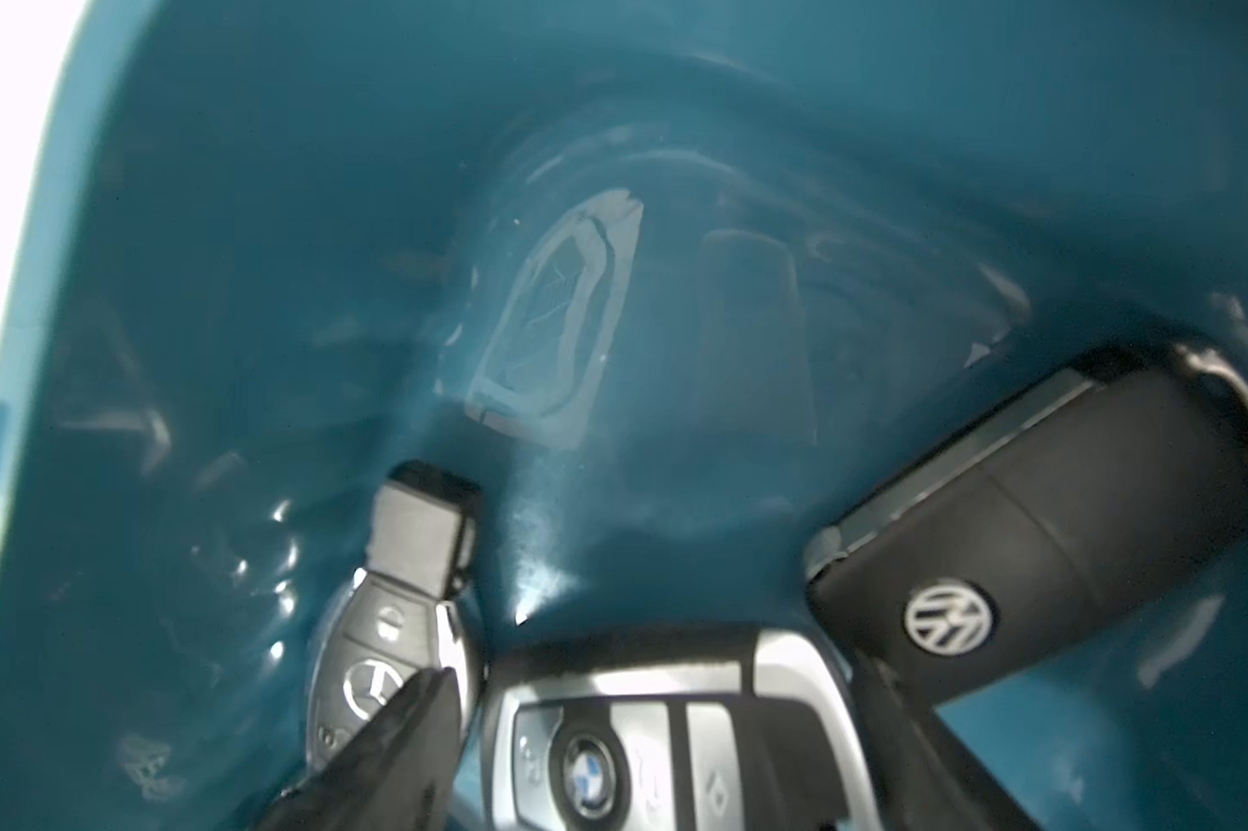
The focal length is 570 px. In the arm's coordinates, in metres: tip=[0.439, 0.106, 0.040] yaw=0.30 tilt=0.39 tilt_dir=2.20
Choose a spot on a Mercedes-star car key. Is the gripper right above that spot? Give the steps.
Mercedes-star car key: pixel (394, 623)
Spot straight below the gripper: (651, 694)
Offset right in the picture: about -0.051 m
Offset up in the picture: about 0.004 m
Picture right, in the arm's axes = (cos(yaw), sin(yaw)) = (cos(0.30), sin(0.30)) = (0.955, 0.296)
Picture up, in the arm's axes = (-sin(yaw), cos(yaw)) = (-0.296, 0.955)
Move = offset right * picture right + offset up * picture up = -0.051 * (0.955, 0.296) + 0.004 * (-0.296, 0.955) = (-0.050, -0.011) m
New position = tip + move = (0.439, 0.106) + (-0.050, -0.011) = (0.389, 0.095) m
Length of the move = sqrt((-0.050)^2 + (-0.011)^2) = 0.051 m
Lined up (within 0.02 m)? 0.051 >= 0.02, so no
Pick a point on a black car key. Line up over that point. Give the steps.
Black car key: pixel (1070, 510)
Spot straight below the gripper: (651, 694)
Offset right in the picture: about 0.063 m
Offset up in the picture: about 0.033 m
Picture right, in the arm's axes = (cos(yaw), sin(yaw)) = (cos(0.30), sin(0.30)) = (0.955, 0.296)
Picture up, in the arm's axes = (-sin(yaw), cos(yaw)) = (-0.296, 0.955)
Move = offset right * picture right + offset up * picture up = 0.063 * (0.955, 0.296) + 0.033 * (-0.296, 0.955) = (0.050, 0.050) m
New position = tip + move = (0.439, 0.106) + (0.050, 0.050) = (0.489, 0.156) m
Length of the move = sqrt(0.050^2 + 0.050^2) = 0.071 m
Lined up before the move (within 0.02 m)? 0.071 >= 0.02, so no
